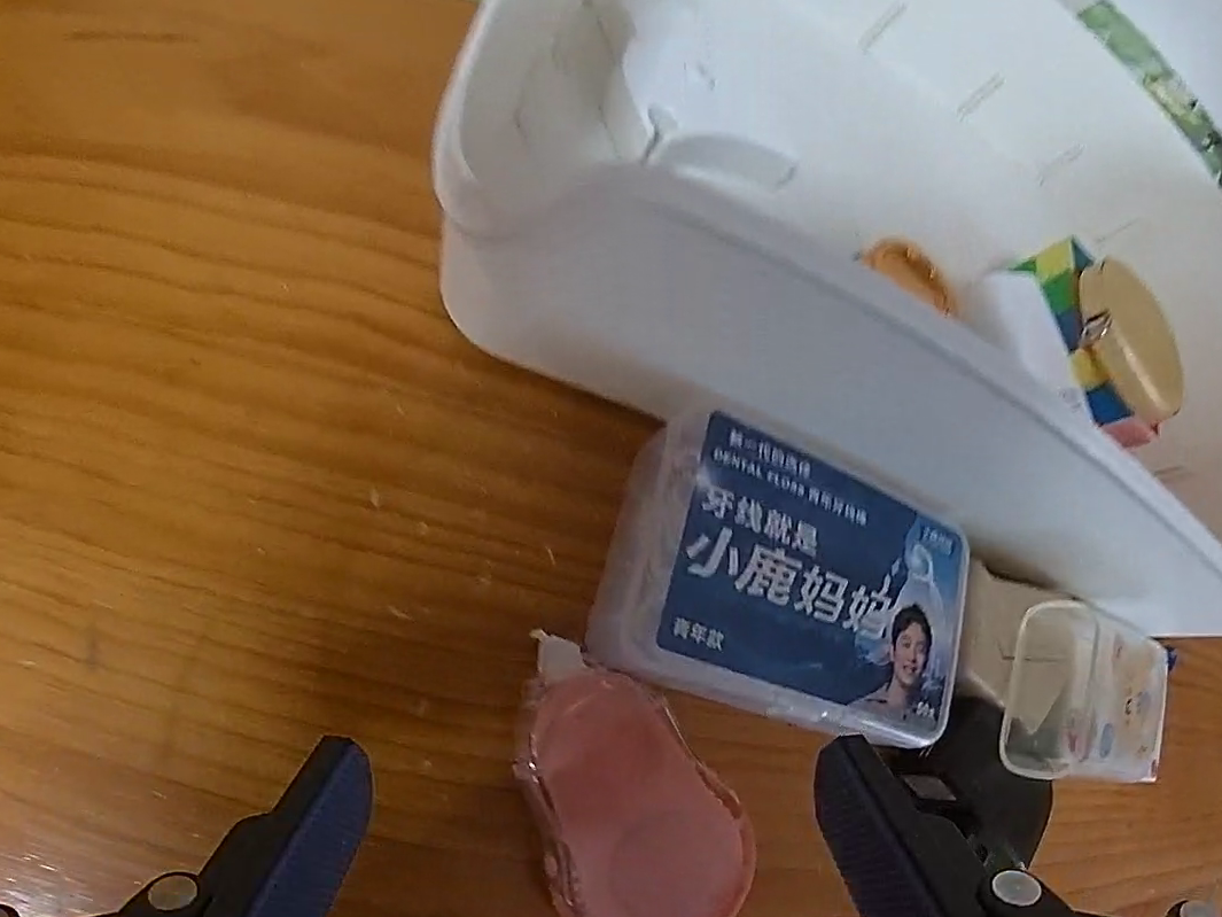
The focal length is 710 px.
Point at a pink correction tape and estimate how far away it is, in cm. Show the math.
Position in the image: (637, 822)
Edge pixels: (533, 818), (706, 766)
Span in pixels = √((706 - 533)² + (818 - 766)²) = 181 px
True span ≈ 4.0 cm
Depth = focal length × true span / span in pixels = 710 × 4.0 / 181 = 15.7 cm
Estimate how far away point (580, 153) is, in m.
0.181
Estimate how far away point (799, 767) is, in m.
0.178
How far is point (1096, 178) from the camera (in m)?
0.252
